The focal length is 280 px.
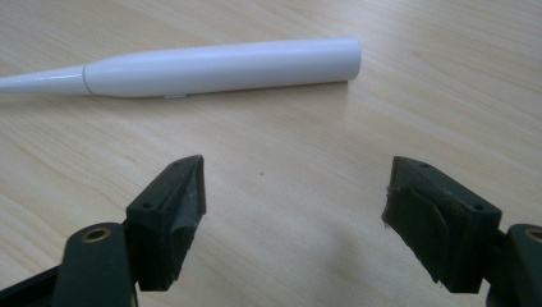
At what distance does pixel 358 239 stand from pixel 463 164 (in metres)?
0.075

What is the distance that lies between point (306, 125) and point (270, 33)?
82 mm

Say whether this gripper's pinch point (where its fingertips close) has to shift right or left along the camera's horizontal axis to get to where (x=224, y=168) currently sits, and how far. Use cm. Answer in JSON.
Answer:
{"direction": "left", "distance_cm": 3.2}

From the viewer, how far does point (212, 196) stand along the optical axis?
133 mm

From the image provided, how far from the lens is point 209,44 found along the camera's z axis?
18.8cm

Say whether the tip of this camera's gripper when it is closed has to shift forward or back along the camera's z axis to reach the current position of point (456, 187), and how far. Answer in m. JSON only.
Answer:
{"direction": "back", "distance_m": 0.041}

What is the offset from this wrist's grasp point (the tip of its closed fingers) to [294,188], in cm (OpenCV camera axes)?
(0.3, 1.1, 2.4)

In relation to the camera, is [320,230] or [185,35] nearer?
[320,230]

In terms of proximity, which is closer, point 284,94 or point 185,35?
point 284,94

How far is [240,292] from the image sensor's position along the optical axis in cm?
11.3

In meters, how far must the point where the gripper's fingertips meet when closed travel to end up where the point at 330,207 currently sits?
0.034

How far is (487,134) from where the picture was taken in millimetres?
157

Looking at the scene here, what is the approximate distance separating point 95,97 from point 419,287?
0.632ft

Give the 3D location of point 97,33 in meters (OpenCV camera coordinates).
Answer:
(-0.119, -0.082, 0.189)

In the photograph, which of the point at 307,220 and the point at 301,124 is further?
the point at 301,124

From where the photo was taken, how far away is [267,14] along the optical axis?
20.6cm

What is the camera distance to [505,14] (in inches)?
8.47

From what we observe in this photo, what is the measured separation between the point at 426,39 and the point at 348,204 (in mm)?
145

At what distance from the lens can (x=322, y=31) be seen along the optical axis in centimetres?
19.9

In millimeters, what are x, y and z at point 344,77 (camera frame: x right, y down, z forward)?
(43, -44, 160)

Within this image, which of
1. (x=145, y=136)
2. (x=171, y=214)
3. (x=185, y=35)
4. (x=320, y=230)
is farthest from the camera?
(x=185, y=35)

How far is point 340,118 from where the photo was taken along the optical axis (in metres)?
0.159

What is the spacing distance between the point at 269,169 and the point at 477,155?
114mm

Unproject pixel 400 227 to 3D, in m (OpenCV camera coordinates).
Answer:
(0.041, 0.023, 0.088)

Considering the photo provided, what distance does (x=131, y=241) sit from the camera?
2.54 inches

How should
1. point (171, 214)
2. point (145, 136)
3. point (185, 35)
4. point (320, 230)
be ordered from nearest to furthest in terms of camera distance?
point (171, 214), point (320, 230), point (145, 136), point (185, 35)

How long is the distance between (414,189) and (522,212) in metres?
0.099
